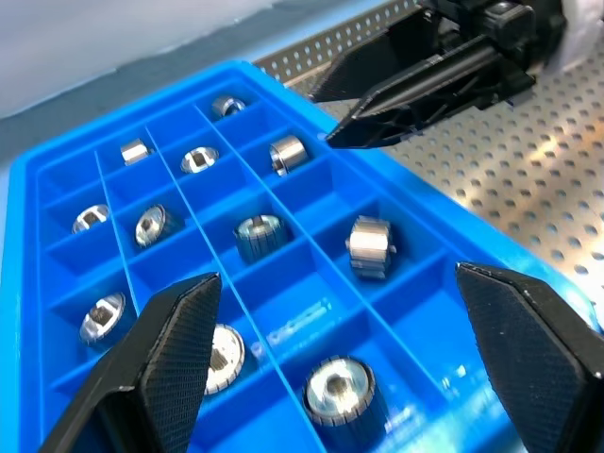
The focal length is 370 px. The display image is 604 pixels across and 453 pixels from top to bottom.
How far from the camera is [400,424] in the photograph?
176 millimetres

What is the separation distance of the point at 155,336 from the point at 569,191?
0.970 feet

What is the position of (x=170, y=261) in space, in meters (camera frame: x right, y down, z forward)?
(-0.091, 0.020, 0.255)

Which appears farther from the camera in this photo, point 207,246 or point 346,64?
point 207,246

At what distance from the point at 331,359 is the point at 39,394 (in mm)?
141

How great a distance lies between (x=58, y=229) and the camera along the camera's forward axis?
0.963 feet

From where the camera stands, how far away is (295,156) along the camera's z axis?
0.931 feet

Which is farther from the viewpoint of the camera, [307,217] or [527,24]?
[307,217]

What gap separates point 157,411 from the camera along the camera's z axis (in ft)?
0.212

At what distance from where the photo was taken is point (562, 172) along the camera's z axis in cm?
27.5

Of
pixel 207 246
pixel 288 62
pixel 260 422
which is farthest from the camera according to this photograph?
pixel 288 62

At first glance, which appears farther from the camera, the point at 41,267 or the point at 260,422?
the point at 41,267

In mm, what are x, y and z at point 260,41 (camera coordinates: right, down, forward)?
(-61, -281, 542)

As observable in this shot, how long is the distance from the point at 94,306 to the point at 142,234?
0.061 metres

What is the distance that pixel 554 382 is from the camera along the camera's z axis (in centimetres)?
6.5

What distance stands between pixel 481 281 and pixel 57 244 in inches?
10.97

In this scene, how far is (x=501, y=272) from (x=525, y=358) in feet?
0.070

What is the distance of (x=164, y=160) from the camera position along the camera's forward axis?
316mm

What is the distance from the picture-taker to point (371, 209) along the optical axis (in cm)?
23.1

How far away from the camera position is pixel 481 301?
0.302ft

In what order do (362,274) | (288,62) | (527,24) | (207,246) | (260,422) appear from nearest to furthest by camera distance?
(527,24)
(260,422)
(362,274)
(207,246)
(288,62)

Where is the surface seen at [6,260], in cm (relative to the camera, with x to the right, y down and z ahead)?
(-19.6, 1.8, 24.3)

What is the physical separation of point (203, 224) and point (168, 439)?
7.62 inches
